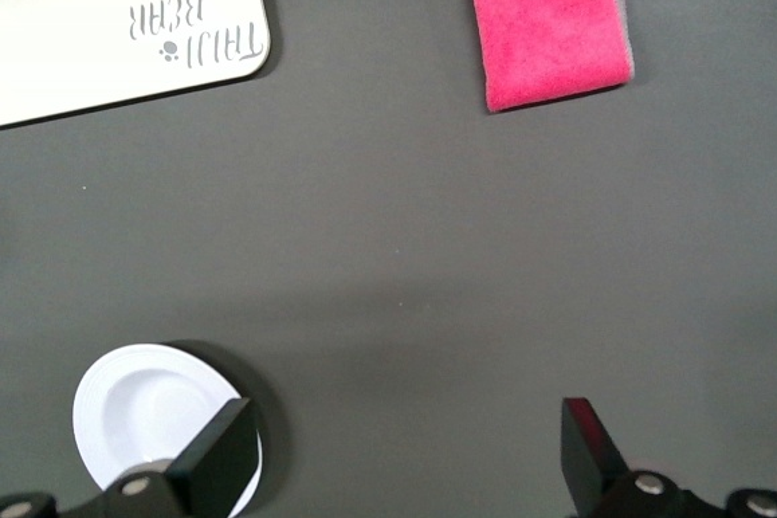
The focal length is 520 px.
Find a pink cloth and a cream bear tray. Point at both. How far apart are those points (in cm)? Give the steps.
Pink cloth: at (552, 18), depth ≈ 42.2 cm
Cream bear tray: at (106, 4), depth ≈ 49.4 cm
Gap in the image plane ≈ 41.3 cm
Depth gap = 49.4 - 42.2 = 7.2 cm
Straight-line distance = sqrt(gap in the image plane^2 + depth gap^2) = sqrt(41.3^2 + 7.2^2) = 41.9 cm
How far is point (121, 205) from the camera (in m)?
0.537
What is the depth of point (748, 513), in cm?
9.4
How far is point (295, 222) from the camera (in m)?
0.510
